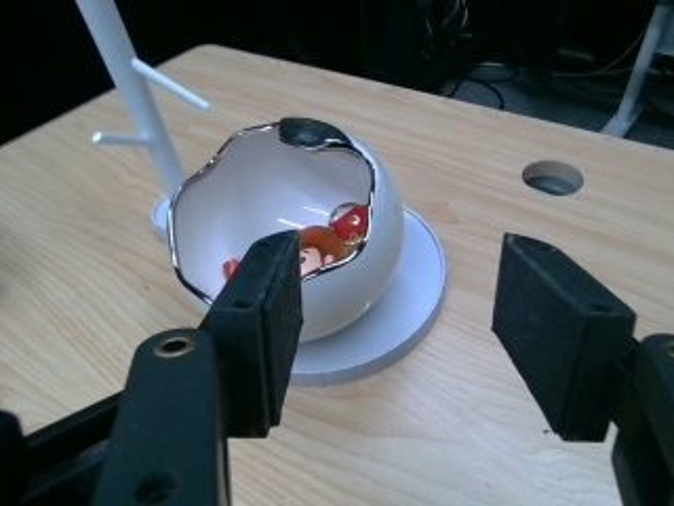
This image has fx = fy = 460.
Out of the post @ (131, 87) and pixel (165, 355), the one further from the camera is the post @ (131, 87).
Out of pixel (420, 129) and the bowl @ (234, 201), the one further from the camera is pixel (420, 129).
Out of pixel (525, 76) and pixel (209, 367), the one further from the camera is pixel (525, 76).
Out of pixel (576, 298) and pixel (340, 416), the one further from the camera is pixel (340, 416).
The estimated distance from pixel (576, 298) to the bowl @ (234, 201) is 26.1 centimetres.
